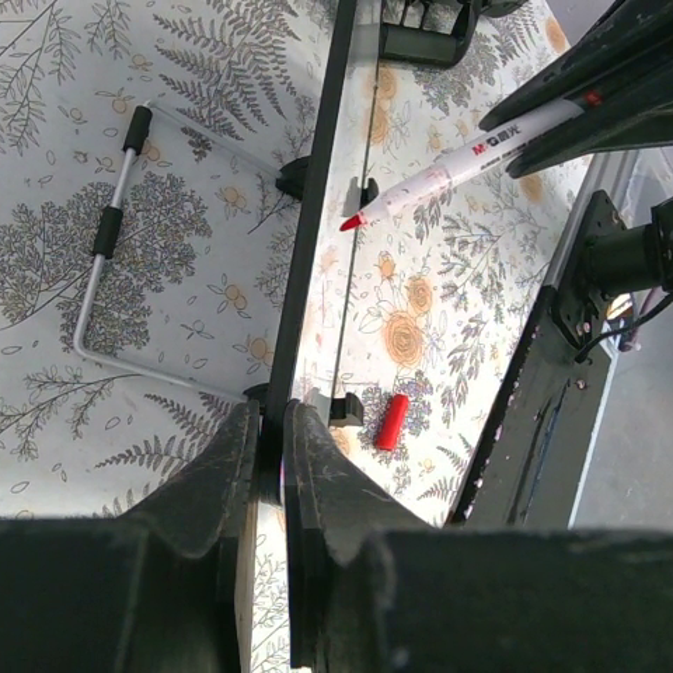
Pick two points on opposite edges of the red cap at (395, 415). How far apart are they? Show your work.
Actual size ≈ 4.1 cm
Opposite edges: (384, 449), (403, 395)
Size in the image = sqrt((403 - 384)^2 + (449 - 395)^2) = 57 px
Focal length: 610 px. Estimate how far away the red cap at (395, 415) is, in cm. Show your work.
Depth = focal length * actual size / size in the image = 610 * 4.1 / 57 = 43.9 cm
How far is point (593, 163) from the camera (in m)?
0.679
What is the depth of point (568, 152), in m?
0.180
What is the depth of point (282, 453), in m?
0.127
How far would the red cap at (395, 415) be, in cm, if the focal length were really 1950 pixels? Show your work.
Depth = focal length * actual size / size in the image = 1950 * 4.1 / 57 = 140.3 cm
